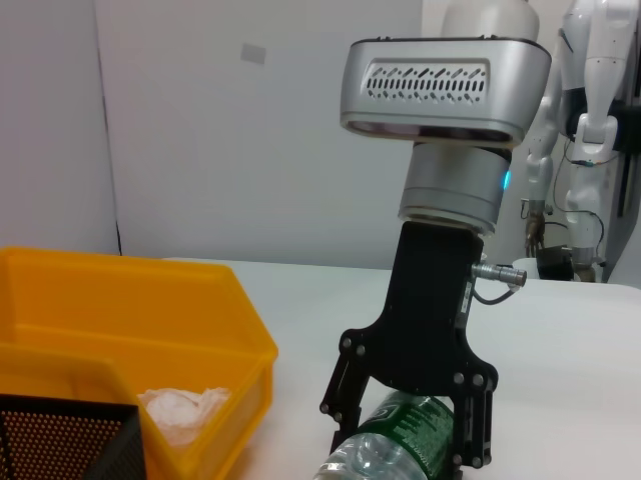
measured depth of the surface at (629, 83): 1.796 m
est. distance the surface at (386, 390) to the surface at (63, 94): 0.484 m
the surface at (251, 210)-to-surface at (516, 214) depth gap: 1.987 m
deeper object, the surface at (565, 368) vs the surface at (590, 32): the surface at (590, 32)
